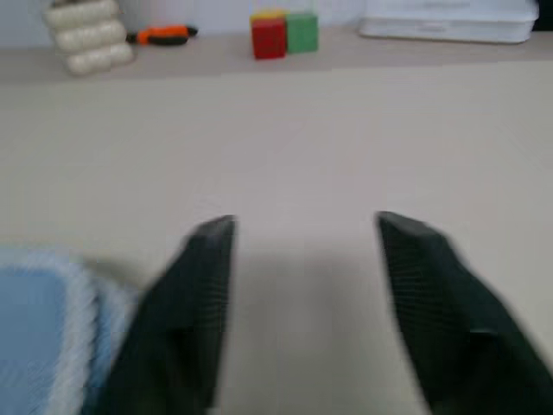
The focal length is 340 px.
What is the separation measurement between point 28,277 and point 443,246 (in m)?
0.15

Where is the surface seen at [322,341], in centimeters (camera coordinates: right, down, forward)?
(1.4, 3.9, 9.9)

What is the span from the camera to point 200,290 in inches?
2.56

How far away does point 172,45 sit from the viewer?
0.53m

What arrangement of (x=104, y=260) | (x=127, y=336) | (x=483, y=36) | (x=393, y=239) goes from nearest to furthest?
(x=127, y=336) → (x=393, y=239) → (x=104, y=260) → (x=483, y=36)

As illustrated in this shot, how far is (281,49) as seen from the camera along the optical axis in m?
0.42

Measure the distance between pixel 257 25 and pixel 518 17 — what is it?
11.66 inches

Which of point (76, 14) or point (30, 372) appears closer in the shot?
point (30, 372)

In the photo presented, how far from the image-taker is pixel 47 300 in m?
0.12

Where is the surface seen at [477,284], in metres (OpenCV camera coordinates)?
(0.040, 0.015, 0.066)

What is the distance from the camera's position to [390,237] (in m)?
0.09

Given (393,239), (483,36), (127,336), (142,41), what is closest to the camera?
(127,336)

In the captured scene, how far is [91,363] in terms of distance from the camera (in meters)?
0.11

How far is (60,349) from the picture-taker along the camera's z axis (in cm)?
10.8

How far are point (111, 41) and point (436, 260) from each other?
524 mm

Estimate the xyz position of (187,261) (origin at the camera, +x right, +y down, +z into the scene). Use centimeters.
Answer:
(-1.8, 1.1, 7.2)

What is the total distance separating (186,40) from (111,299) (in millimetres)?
507

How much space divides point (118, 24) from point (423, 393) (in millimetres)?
549

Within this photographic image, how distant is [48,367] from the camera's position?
0.354 feet

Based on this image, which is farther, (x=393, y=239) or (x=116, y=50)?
(x=116, y=50)

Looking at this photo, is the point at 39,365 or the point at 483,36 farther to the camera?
the point at 483,36

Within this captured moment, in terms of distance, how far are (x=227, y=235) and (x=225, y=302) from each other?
1.7 cm

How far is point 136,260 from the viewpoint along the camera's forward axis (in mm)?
169
